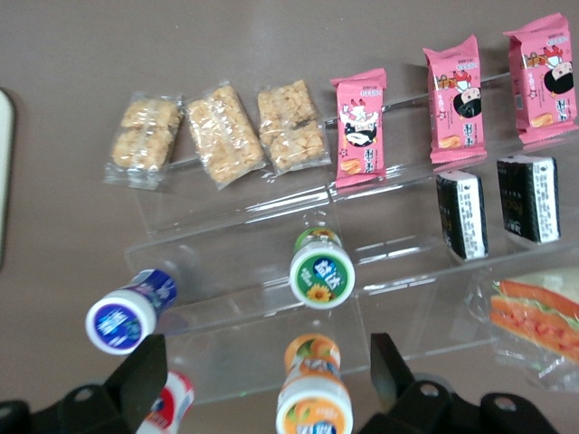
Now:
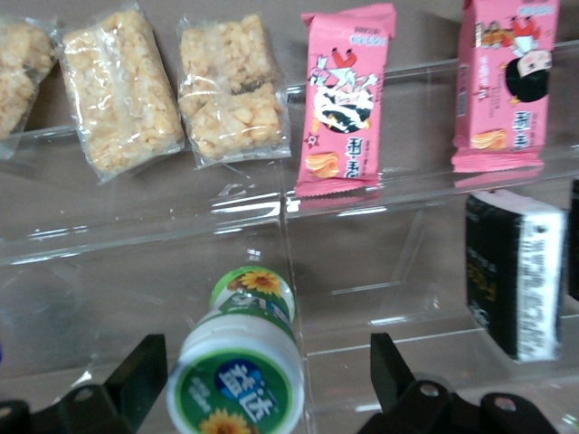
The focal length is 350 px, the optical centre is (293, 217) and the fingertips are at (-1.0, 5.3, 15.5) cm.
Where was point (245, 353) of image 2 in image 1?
[326, 255]
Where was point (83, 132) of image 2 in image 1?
[204, 161]
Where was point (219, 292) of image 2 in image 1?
[301, 241]
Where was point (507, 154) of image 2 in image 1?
[463, 149]
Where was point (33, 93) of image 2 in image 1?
[171, 140]
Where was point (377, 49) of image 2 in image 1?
[377, 97]
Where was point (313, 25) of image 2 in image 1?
[339, 88]
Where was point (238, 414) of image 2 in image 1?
[324, 286]
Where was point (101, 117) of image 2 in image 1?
[214, 150]
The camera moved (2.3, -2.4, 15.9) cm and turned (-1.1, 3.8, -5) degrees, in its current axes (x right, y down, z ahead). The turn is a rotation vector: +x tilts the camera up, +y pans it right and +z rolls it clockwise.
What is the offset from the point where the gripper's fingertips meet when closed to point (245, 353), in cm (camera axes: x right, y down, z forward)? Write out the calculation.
Same point in image 1: (326, 255)
Lens distortion: small
Corrected for the turn = (326, 255) rotated by (1.1, -3.8, 5) degrees = (300, 250)
Shift in y = 250 - 353 = -103 px
Pixels from centre = 250 - 217 = 33 px
Depth = (focal length * move down - pixels from centre * move ahead) / shift = (350 * (-2.4) - 33 * 15.9) / (-103) = (-840 - 524.7) / (-103) = -1364.7 / (-103) = 13.2 cm
Right of the camera = (x - centre x) * depth / focal length = (245 - 293) * 13.2 / 350 = -1.8 cm
Down from the camera = (y - centre y) * depth / focal length = (353 - 217) * 13.2 / 350 = 5.1 cm
Offset = (right, down, depth) - fingertips = (-1.8, 5.1, 13.2) - (-1.0, 5.3, 15.5) = (-0.8, -0.2, -2.3) cm
Would the fingertips close on that exact spot? yes
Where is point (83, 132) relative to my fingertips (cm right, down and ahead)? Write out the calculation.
Same point in image 1: (204, 161)
Lens distortion: small
Corrected for the turn = (204, 161) rotated by (1.1, -3.8, 5) degrees = (184, 144)
Shift in x = 184 - 83 = 101 px
Pixels from centre = 184 - 293 = -109 px
Depth = (focal length * move right - pixels from centre * move ahead) / shift = (350 * 2.3 - (-109) * 15.9) / 101 = (805 - (-1733.1)) / 101 = 2538.1 / 101 = 25.1 cm
Right of the camera ~ -15.2 cm
Down from the camera ~ -6.2 cm
Offset = (right, down, depth) - fingertips = (-15.2, -6.2, 25.1) - (-1.0, 5.3, 15.5) = (-14.2, -11.5, 9.6) cm
Would the fingertips close on that exact spot? no
